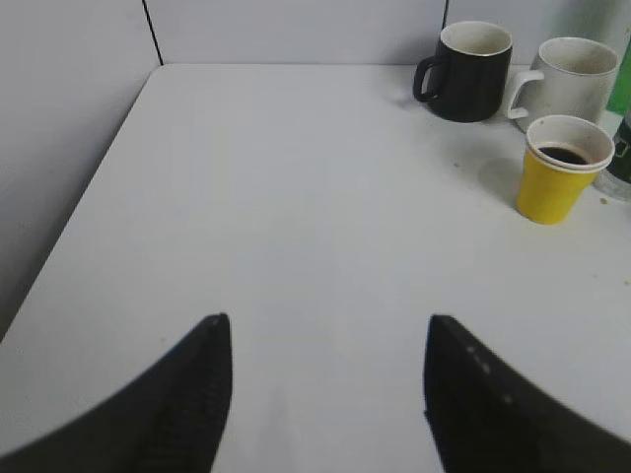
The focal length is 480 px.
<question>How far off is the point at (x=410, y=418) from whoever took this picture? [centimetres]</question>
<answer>Maybe 34.2 centimetres.</answer>
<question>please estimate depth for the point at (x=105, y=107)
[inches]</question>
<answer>Around 23.9 inches.</answer>
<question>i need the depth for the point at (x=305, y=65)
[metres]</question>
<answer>It's about 0.683 metres away.</answer>
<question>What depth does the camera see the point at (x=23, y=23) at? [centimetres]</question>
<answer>47.6 centimetres or so.</answer>
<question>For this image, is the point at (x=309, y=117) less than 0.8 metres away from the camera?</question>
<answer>Yep.</answer>
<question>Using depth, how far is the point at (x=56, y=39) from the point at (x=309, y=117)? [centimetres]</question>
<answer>Somewhere around 28.4 centimetres.</answer>
